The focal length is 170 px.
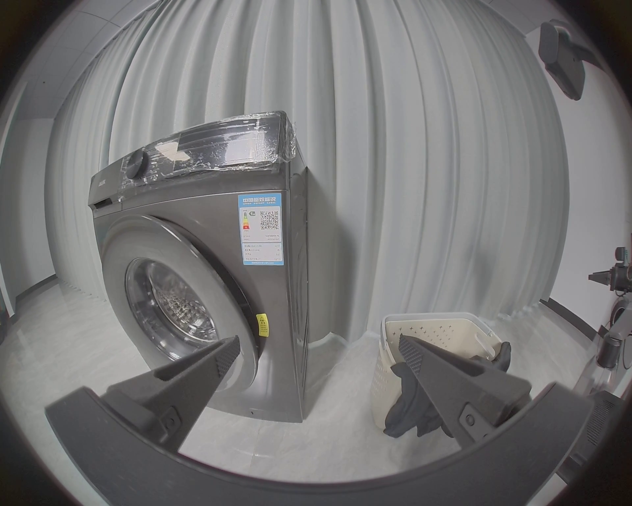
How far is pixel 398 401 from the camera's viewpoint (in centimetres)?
29.4

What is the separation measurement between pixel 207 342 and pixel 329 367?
1.763ft

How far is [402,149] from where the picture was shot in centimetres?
59.4

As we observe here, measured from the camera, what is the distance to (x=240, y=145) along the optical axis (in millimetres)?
210

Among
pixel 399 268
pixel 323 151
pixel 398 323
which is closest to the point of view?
pixel 398 323

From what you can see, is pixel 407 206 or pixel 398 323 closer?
pixel 398 323

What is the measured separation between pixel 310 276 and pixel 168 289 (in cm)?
50.6

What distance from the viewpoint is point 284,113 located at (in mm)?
209

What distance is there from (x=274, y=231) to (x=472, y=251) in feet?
3.082

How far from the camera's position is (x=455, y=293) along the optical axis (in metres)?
0.750

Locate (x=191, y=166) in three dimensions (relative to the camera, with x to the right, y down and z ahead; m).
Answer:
(-0.194, -0.136, 0.214)

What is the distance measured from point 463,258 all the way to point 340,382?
832 millimetres

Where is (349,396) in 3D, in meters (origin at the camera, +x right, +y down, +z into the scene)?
(0.132, 0.565, 0.545)

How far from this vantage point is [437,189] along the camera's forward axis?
0.632 meters

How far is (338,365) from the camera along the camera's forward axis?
70.3 cm

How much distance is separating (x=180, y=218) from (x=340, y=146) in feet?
2.086

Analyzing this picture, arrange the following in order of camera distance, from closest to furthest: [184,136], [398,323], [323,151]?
[184,136]
[398,323]
[323,151]

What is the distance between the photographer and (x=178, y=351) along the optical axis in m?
0.357

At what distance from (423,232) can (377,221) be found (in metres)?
0.232

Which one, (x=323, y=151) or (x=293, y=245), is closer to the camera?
(x=293, y=245)

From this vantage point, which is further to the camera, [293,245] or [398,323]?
[398,323]

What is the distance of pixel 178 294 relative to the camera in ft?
1.294

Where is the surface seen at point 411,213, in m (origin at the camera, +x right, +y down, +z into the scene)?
(0.395, -0.159, 0.637)
